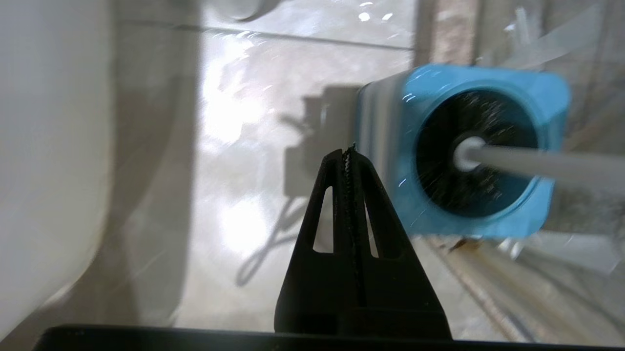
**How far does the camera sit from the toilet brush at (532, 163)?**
About 132 millimeters

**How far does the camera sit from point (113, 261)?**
About 329 millimeters

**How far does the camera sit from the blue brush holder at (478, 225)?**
About 175 millimeters

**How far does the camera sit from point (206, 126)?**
About 310 millimeters

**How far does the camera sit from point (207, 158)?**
About 316 millimeters

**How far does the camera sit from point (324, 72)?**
About 311 millimeters

